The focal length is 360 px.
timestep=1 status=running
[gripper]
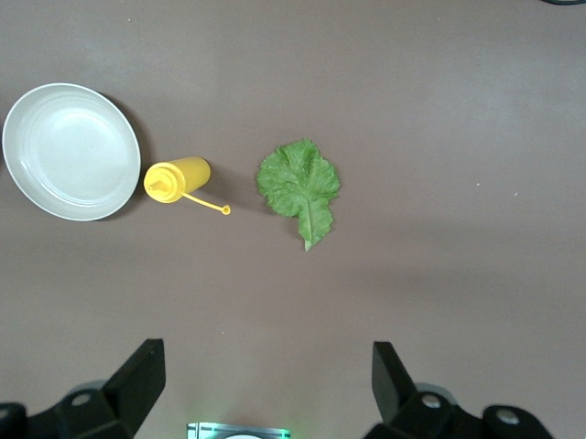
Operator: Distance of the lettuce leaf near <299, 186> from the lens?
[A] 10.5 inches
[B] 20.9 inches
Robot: B
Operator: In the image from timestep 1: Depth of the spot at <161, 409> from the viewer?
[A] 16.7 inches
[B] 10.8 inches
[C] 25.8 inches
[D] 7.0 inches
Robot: C
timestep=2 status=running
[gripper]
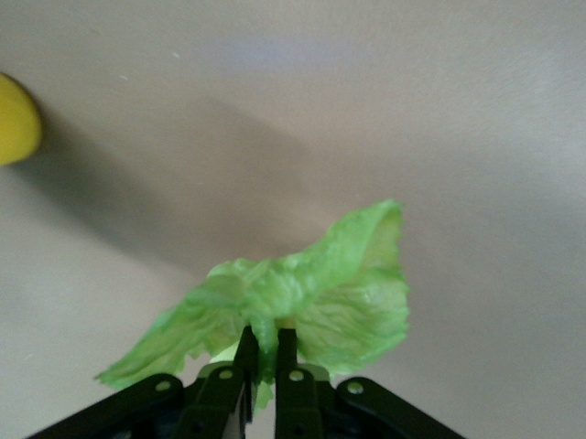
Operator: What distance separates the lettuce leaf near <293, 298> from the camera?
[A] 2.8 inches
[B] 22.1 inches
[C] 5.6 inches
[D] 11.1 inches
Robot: C
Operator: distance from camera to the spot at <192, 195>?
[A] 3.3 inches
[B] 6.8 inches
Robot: B
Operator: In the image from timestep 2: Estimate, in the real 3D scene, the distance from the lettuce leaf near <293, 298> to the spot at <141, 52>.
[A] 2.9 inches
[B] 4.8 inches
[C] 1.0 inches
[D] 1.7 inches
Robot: B
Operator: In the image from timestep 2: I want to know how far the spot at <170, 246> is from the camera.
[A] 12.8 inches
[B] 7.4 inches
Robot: B
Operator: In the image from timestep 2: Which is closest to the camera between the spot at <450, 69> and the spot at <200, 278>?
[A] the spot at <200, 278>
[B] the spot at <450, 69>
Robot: B
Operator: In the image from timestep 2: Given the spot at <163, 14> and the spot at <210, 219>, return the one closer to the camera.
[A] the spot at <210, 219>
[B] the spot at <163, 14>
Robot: B
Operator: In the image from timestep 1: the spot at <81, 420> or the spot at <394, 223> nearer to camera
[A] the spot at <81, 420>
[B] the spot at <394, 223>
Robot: A
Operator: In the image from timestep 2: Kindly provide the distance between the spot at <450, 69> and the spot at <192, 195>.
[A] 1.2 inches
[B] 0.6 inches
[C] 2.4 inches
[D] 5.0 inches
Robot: D
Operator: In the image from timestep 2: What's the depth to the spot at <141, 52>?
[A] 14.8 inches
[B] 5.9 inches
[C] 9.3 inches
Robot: B
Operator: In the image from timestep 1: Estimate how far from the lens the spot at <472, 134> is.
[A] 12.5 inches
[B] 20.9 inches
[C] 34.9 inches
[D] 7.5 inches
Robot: B
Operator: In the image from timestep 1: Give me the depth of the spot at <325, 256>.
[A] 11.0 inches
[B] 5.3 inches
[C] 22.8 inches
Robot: C
